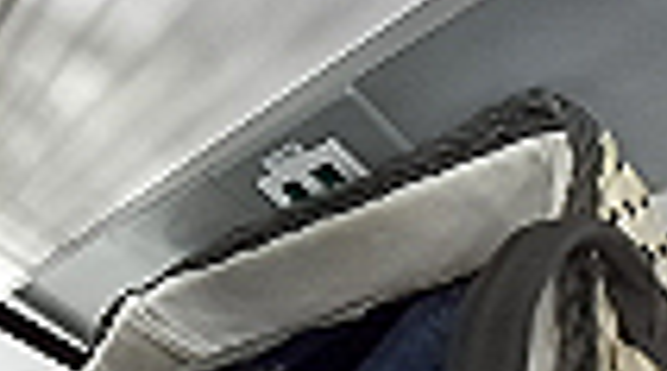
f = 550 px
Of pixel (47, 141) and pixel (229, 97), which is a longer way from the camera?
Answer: pixel (47, 141)
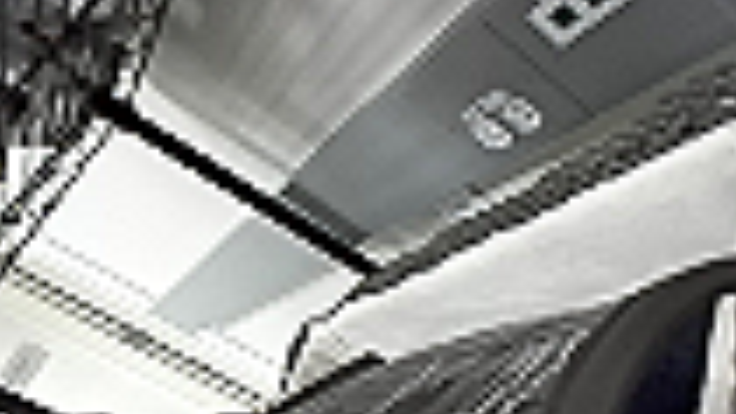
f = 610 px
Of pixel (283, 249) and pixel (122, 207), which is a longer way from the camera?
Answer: pixel (122, 207)
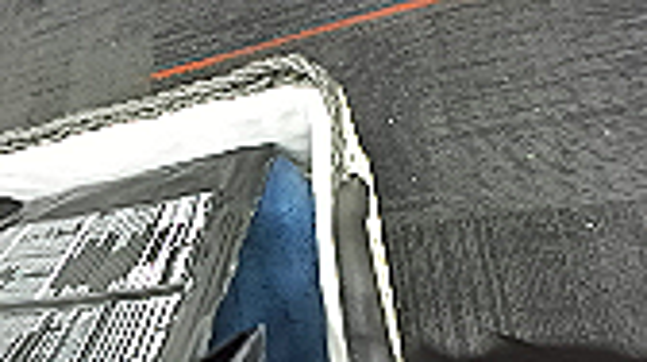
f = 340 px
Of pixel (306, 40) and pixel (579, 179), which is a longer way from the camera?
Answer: pixel (306, 40)
